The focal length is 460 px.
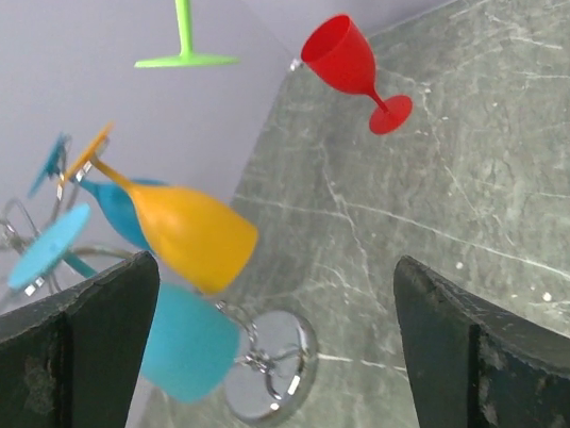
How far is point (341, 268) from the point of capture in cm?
60.0

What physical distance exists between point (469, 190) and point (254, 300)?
340 millimetres

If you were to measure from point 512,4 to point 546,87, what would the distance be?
0.192 meters

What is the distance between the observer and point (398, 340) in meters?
0.489

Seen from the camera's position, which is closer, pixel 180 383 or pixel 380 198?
pixel 180 383

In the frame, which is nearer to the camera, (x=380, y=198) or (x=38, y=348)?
(x=38, y=348)

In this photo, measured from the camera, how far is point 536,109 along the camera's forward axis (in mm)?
522

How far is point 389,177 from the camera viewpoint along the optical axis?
63.0 cm

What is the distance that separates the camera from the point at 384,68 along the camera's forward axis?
0.778 metres

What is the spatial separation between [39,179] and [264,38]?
0.653 meters

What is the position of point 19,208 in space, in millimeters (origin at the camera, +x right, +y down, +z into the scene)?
(-368, -8, 639)

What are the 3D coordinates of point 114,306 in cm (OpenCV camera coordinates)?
(-4.2, 2.3, 11.4)

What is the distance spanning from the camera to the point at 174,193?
41.6 centimetres

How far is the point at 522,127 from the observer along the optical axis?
523 millimetres

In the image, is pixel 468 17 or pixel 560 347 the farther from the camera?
pixel 468 17

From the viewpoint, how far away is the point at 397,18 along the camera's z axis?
2.854 feet

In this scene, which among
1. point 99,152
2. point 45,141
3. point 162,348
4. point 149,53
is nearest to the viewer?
point 162,348

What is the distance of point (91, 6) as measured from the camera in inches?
28.86

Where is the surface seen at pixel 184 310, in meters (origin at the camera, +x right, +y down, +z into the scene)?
(-0.080, 0.077, 0.370)

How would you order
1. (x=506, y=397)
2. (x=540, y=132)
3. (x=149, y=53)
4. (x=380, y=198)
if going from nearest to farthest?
(x=506, y=397) < (x=540, y=132) < (x=380, y=198) < (x=149, y=53)

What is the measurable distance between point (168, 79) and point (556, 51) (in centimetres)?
60.6

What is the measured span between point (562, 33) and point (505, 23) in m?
0.094

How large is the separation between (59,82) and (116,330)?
687mm
